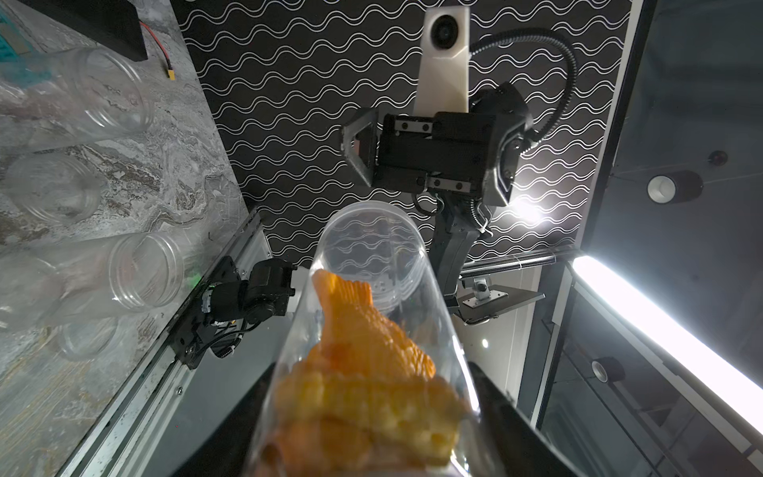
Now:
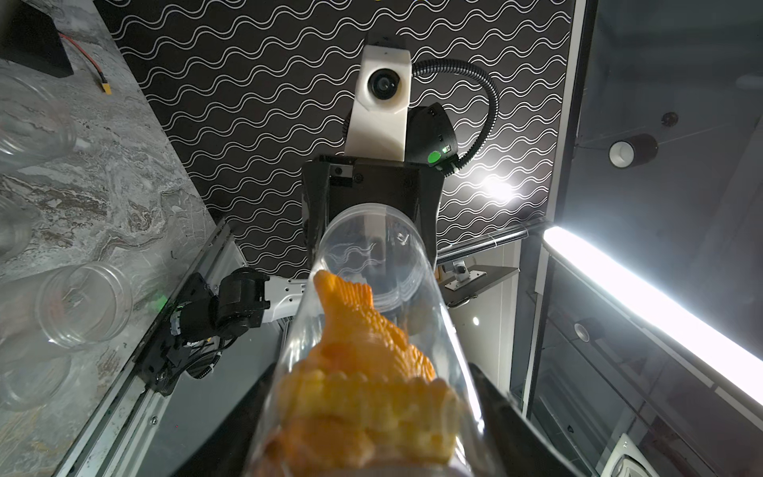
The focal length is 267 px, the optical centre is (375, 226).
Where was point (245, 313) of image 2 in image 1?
[271, 297]
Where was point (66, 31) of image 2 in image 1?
[144, 20]
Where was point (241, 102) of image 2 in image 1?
[286, 98]
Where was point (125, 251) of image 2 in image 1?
[171, 226]
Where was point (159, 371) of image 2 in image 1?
[188, 345]
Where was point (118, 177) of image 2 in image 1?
[172, 157]
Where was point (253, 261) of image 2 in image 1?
[278, 252]
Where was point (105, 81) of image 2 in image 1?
[170, 68]
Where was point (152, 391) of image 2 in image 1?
[180, 363]
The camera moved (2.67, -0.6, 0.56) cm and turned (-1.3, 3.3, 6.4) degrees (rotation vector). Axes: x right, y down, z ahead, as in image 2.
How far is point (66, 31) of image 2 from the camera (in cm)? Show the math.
In image 1: (144, 20)
Lens distortion: small, but non-square pixels can throw off triangulation
Depth ≈ 38.6 cm
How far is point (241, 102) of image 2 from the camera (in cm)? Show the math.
In image 1: (286, 98)
Lens distortion: small, but non-square pixels can throw off triangulation
Depth ≈ 59.3 cm
